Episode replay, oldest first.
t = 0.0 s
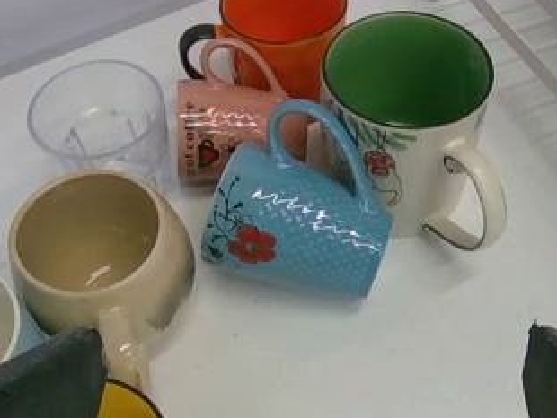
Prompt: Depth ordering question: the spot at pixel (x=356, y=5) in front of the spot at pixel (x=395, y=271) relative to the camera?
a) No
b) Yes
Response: a

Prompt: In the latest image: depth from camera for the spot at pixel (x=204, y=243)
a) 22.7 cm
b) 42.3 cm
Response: b

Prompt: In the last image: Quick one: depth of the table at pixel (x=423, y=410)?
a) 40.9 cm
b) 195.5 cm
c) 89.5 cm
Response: a

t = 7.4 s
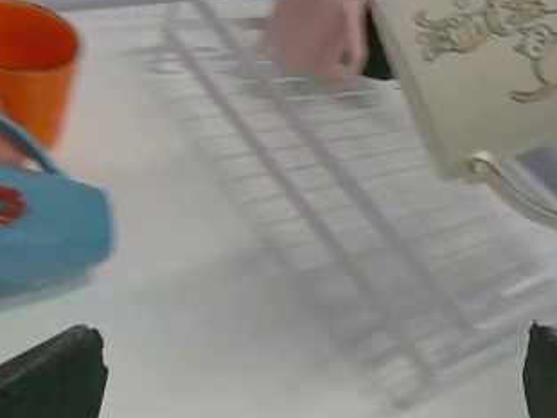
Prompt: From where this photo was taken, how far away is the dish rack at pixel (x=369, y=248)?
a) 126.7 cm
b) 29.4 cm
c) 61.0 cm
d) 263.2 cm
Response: c

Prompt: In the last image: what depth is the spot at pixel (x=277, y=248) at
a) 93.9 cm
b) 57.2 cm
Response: b

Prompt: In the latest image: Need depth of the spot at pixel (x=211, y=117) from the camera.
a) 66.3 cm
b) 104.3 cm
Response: a

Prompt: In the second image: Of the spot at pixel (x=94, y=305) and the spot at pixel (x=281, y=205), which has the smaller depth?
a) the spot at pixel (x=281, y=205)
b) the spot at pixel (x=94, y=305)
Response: b

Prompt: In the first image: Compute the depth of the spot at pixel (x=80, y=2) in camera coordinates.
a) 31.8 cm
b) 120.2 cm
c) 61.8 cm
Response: c

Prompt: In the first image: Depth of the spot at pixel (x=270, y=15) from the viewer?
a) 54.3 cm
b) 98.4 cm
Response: a

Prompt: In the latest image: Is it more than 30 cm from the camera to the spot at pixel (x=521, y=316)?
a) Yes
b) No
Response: a

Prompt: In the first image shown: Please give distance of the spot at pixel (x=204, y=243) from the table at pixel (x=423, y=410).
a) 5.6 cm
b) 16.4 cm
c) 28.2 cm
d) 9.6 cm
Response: b

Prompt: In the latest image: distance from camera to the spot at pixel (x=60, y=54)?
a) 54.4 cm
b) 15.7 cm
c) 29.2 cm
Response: a

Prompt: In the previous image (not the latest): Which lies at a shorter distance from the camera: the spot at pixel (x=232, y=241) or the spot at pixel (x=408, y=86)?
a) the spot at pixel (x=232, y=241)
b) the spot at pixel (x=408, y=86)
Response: a

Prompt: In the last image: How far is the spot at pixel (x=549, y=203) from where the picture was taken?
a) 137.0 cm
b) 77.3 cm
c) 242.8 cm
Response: b

